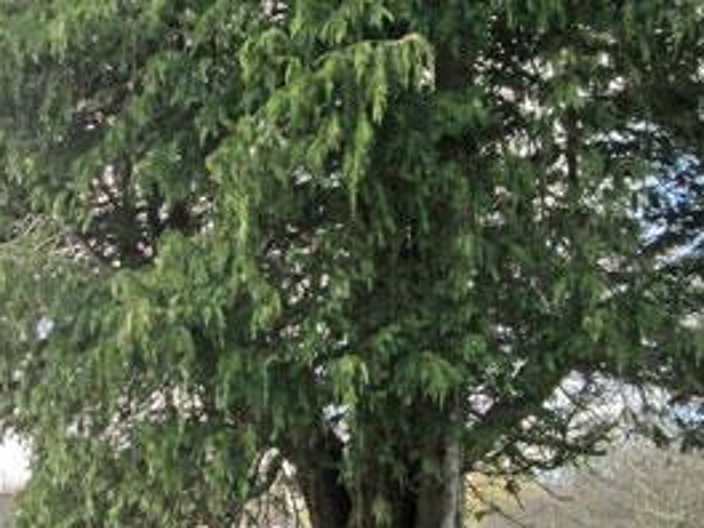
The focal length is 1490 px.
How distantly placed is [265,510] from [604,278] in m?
6.45

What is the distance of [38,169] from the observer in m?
14.4

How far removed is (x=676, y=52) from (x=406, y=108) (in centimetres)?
299

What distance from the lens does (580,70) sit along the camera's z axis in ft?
46.6

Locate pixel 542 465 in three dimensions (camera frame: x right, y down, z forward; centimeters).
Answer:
(224, 239, 1785)

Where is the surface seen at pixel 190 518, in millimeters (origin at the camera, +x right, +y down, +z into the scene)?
(-1848, 2930, 16929)

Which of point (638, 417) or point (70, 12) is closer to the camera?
point (70, 12)

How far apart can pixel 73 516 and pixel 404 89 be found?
583 centimetres

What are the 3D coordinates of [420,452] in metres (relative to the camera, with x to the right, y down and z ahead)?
(0.65, 1.82, 14.47)

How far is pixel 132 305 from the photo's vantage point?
1269 cm

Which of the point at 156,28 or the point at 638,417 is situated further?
the point at 638,417

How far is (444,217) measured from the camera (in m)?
14.2

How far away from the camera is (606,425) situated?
17.2m

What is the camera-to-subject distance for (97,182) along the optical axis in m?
14.7

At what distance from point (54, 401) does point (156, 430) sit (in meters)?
1.10

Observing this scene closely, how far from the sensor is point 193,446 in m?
13.4

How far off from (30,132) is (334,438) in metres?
4.34

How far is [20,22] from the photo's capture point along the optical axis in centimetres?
1371

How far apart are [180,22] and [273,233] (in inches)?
88.7

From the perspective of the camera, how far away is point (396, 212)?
13991mm
